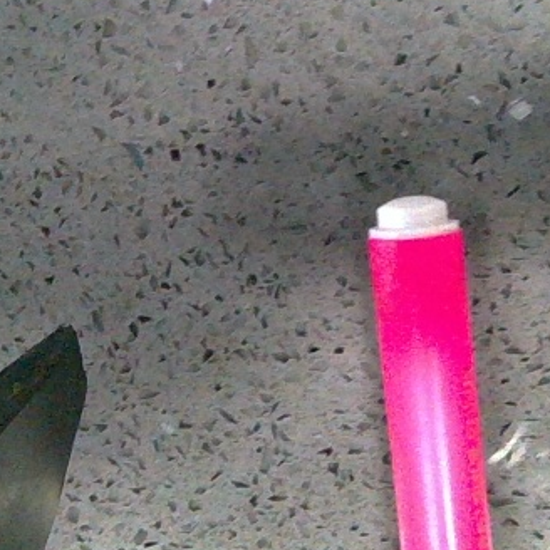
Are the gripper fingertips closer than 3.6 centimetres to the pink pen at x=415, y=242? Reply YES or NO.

YES

